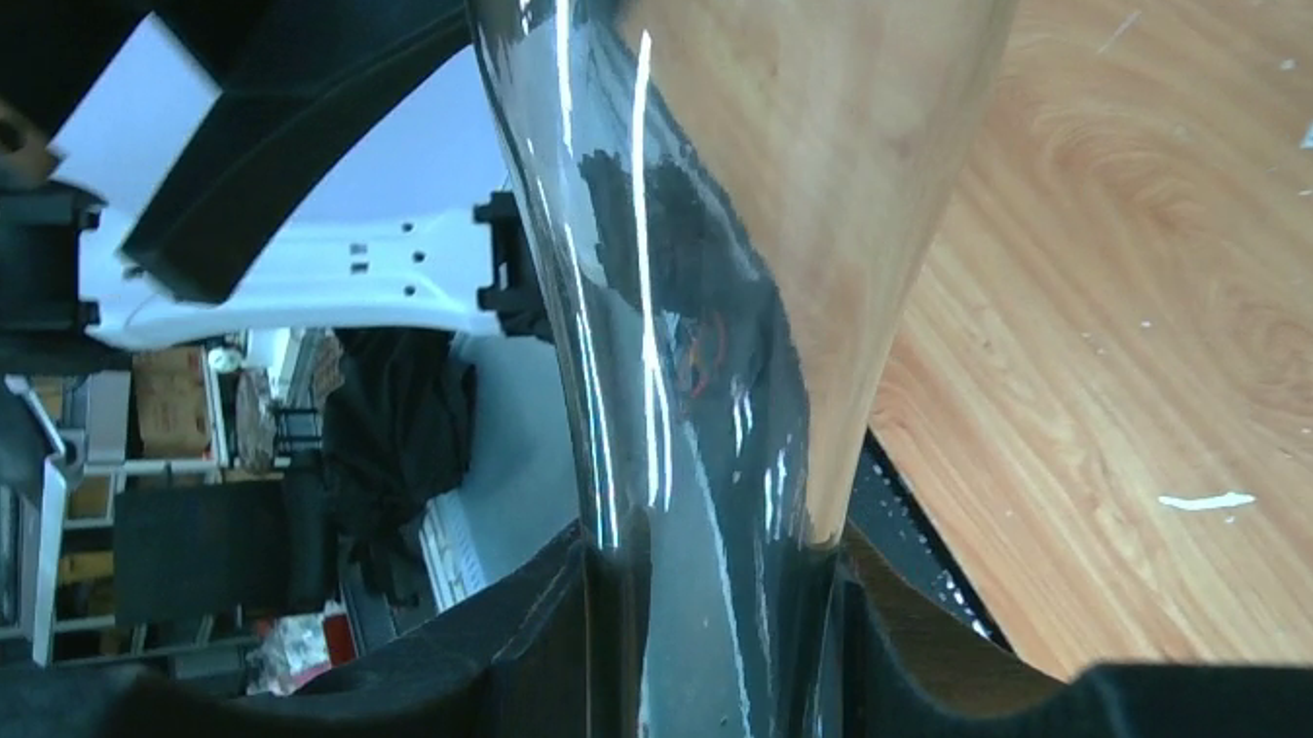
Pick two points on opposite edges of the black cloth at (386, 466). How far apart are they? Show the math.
Real size: about 13.7 cm
Endpoints: (324, 466), (468, 466)
Size in pixels = 468 - 324 = 144 px
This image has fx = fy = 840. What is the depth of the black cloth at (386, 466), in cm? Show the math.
Depth = focal length * real size / size in pixels = 840 * 13.7 / 144 = 79.9 cm
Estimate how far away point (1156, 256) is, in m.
0.334
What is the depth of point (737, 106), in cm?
8.5
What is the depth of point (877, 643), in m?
0.085
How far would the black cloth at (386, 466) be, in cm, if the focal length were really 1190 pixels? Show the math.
Depth = focal length * real size / size in pixels = 1190 * 13.7 / 144 = 113.2 cm
